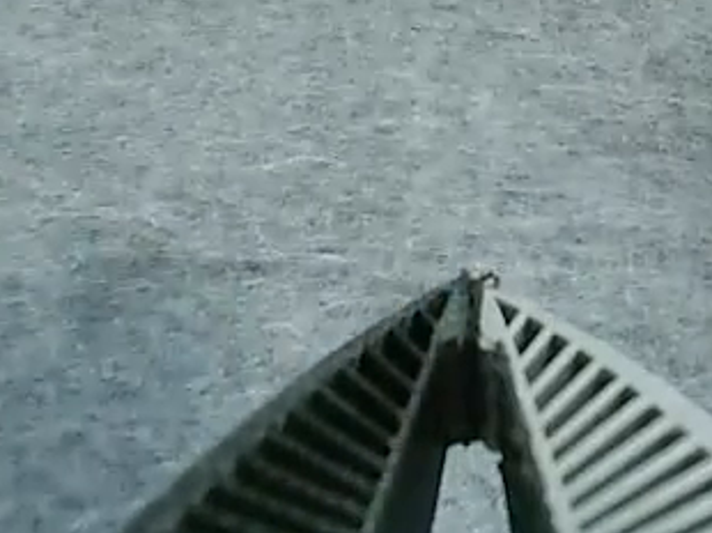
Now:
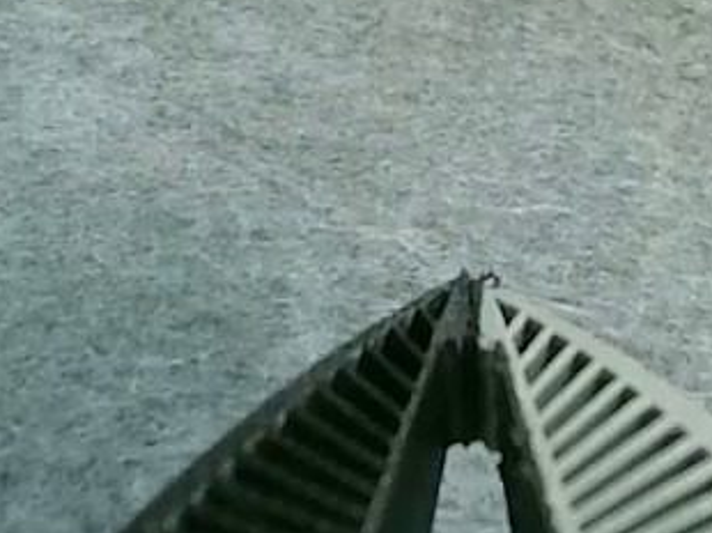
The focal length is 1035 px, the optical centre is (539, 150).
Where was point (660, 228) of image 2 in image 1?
[423, 162]
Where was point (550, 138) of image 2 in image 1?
[300, 88]
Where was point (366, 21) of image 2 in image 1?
out of view
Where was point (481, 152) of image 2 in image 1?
[225, 113]
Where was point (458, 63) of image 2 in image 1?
[192, 24]
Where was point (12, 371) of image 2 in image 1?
out of view
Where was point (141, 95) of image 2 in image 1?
out of view
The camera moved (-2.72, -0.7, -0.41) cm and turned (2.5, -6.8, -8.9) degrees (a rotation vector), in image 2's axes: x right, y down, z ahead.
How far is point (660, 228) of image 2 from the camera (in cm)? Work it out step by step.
Match in image 1: (423, 162)
Lens distortion: small
Without the rotation = (423, 162) rotated by (-2.5, 6.8, 8.9) degrees = (542, 198)
Parallax in x = 542 - 660 = -118 px
Pixels from centre = 542 - 539 = 3 px
Depth = (focal length · move right - pixels from centre · move ahead) / parallax = (1035 · (-2.72) - 3 · (-0.41)) / (-118) = (-2815.2 - (-1.23)) / (-118) = -2813.97 / (-118) = 23.8 cm
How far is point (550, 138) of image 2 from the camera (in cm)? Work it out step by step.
Match in image 1: (300, 88)
Lens distortion: small
Without the rotation = (300, 88) rotated by (-2.5, 6.8, 8.9) degrees = (435, 108)
Parallax in x = 435 - 550 = -115 px
Pixels from centre = 435 - 539 = -104 px
Depth = (focal length · move right - pixels from centre · move ahead) / parallax = (1035 · (-2.72) - (-104) · (-0.41)) / (-115) = (-2815.2 - 42.64) / (-115) = -2857.84 / (-115) = 24.9 cm
